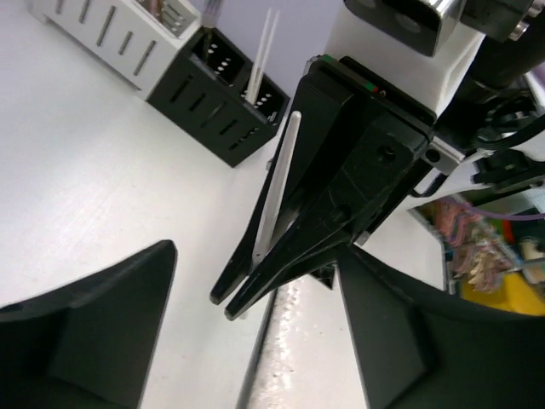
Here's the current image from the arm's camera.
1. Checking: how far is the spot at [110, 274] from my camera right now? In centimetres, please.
10.0 cm
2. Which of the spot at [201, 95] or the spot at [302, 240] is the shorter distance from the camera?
the spot at [302, 240]
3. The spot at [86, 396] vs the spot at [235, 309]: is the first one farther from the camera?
no
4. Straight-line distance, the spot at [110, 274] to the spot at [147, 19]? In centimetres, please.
45.5 cm
